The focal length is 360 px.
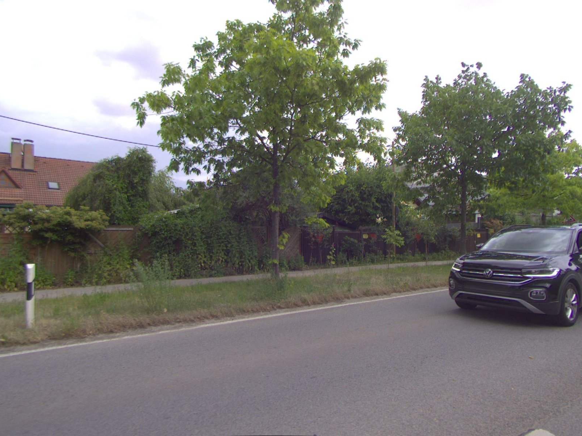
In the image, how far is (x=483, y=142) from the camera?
1284 cm

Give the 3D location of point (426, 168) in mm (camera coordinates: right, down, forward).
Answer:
(5851, -2060, 15851)

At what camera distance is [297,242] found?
17.1 meters

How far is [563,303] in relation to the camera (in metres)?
5.98

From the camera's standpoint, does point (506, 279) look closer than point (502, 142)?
Yes

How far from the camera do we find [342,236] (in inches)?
731

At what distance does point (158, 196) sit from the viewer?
16.5m

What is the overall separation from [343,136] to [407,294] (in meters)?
3.90

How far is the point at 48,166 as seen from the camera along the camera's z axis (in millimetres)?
29809

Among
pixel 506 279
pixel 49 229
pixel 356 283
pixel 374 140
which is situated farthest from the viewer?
pixel 49 229

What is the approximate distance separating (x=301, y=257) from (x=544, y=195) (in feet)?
42.2

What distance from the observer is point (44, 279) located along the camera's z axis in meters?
10.6

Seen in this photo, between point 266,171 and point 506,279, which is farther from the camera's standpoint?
point 266,171

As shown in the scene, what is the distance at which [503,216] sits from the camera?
2912 centimetres

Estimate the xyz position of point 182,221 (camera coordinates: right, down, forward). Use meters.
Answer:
(-4.25, 0.15, 13.75)

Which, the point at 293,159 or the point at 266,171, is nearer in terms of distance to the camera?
the point at 293,159

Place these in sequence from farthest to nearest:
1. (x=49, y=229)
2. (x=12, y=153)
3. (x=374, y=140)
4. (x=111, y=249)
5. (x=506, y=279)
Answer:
(x=12, y=153) > (x=111, y=249) > (x=49, y=229) > (x=374, y=140) > (x=506, y=279)

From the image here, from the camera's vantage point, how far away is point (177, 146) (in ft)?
33.8

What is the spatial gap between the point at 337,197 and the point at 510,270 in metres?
14.7

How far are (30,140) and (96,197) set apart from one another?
20803 mm

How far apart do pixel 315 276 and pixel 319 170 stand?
3523mm

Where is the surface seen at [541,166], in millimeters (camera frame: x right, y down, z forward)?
(9435, -1848, 13998)

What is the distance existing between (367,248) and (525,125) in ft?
29.4
